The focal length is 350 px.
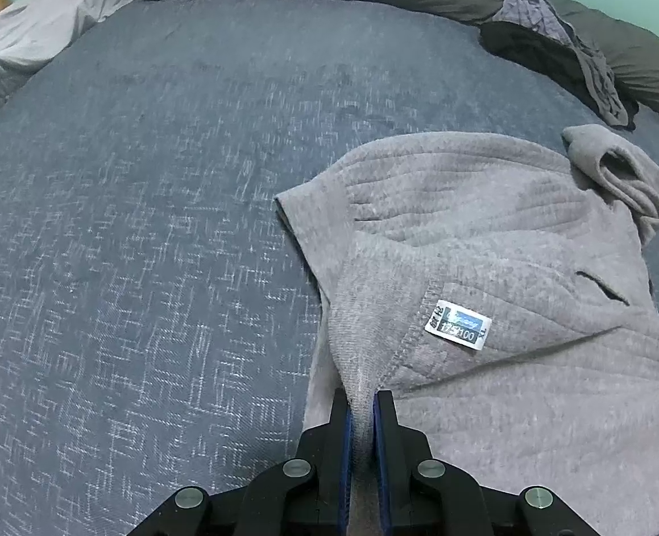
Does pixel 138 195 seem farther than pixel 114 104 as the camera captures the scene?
No

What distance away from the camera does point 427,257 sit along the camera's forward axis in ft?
0.54

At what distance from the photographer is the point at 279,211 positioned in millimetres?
252

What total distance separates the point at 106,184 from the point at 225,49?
309 millimetres

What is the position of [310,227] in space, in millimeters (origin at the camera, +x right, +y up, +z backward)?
(-12, 26, -220)

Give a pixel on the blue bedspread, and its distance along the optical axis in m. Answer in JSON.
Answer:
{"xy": [131, 231], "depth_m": 0.233}

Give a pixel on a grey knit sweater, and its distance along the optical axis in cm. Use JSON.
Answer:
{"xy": [502, 259], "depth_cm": 16.8}

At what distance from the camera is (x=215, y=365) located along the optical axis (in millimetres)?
187

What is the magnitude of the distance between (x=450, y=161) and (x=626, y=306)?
0.603ft

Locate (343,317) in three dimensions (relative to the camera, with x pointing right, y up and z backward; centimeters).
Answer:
(0.6, -2.1, -14.9)

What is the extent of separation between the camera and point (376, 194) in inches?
9.15

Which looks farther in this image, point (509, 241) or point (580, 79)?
point (580, 79)

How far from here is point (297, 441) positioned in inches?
6.60

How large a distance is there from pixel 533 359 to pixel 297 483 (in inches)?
6.19

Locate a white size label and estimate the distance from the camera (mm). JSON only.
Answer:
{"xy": [459, 327], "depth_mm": 149}

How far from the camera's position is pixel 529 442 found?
142 mm

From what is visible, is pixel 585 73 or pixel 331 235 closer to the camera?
pixel 331 235

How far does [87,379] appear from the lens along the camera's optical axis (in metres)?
0.17

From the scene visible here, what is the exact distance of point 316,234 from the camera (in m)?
0.22

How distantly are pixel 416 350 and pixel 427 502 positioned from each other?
0.282 feet
